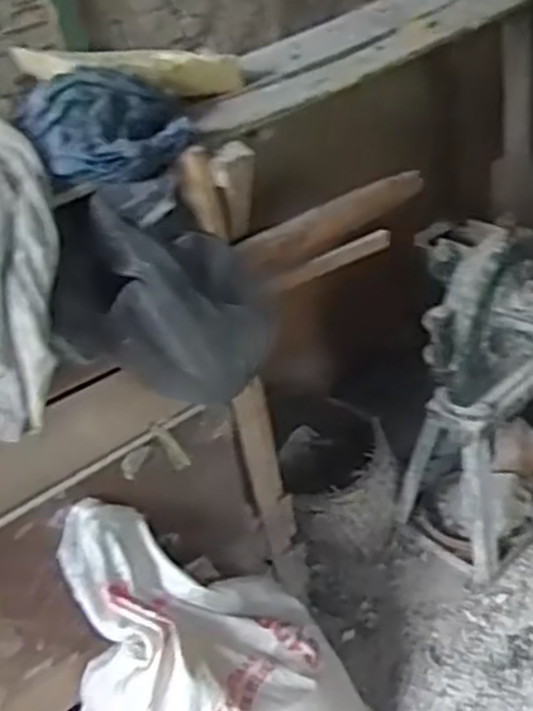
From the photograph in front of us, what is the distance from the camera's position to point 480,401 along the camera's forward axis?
1.66 meters

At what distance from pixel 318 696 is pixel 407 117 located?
4.445ft

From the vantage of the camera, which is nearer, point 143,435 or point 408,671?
point 143,435

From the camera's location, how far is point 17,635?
1.28 meters

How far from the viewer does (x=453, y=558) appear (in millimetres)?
1811

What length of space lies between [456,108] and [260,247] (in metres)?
1.09

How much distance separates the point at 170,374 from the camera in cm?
117.5

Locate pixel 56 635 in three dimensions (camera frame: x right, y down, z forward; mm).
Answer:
(-327, 445, 1339)

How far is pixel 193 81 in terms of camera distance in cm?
135.3

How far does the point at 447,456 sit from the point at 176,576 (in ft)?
3.02

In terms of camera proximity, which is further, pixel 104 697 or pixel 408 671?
pixel 408 671

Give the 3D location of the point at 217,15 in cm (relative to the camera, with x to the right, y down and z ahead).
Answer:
(-8.9, -66.1, 163.0)

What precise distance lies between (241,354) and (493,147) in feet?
4.61

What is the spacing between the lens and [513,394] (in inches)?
66.92

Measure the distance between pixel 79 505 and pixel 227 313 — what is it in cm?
36.5

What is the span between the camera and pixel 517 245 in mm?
1613

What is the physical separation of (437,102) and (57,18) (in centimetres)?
103.0

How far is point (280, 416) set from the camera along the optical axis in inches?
80.99

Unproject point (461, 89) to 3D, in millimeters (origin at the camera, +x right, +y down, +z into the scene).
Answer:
(515, -693, 2114)

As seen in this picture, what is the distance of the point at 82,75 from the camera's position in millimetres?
1217
